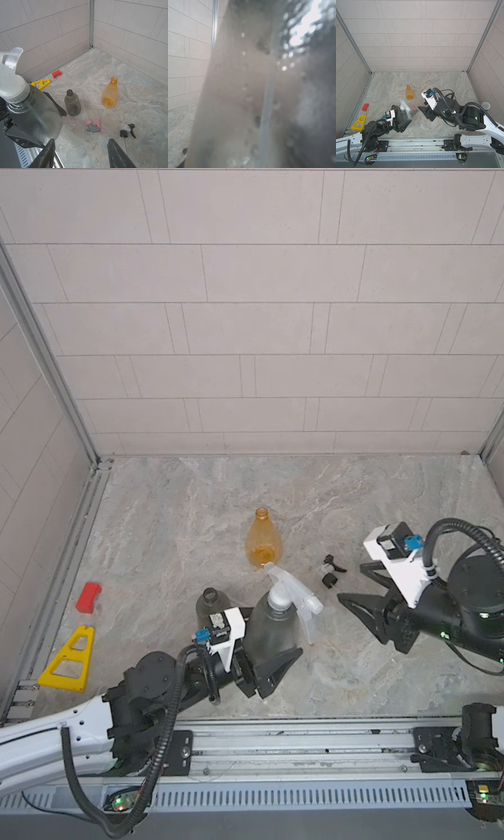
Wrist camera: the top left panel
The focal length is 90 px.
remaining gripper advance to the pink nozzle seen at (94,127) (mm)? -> 271 millimetres.
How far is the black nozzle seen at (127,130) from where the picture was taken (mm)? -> 443 millimetres.
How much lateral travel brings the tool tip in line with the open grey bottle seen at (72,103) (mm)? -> 46 millimetres left.
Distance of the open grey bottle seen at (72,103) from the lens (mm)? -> 443 millimetres.
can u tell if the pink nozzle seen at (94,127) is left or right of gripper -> Right.
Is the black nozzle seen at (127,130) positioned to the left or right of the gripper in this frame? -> Right.
